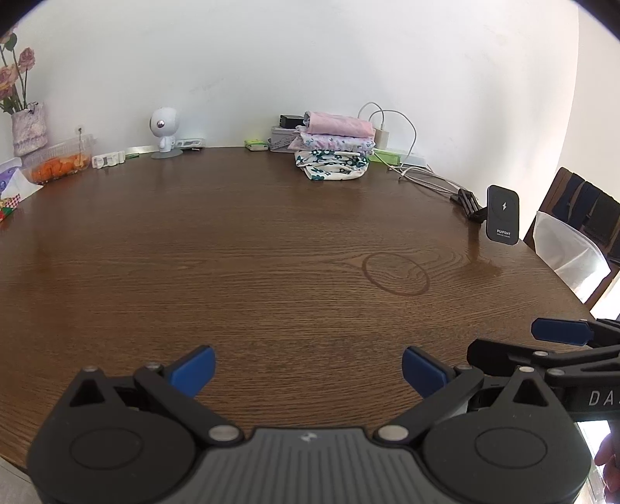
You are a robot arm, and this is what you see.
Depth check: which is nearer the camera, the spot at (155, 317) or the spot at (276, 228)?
Closer: the spot at (155, 317)
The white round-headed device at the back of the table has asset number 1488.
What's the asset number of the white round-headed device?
Asset number 1488
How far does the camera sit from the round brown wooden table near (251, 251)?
Somewhere near 0.312 metres.
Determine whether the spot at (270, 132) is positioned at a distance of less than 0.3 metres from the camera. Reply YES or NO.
NO
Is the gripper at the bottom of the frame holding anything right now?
No, its jaws are open with nothing between them.
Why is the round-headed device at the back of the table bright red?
It isn't red; the round-headed device is white with a dark spot on its front.
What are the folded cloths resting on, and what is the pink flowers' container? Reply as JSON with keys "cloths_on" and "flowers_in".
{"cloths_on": "wooden table", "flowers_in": "vase"}
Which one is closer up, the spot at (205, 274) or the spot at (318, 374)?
the spot at (318, 374)
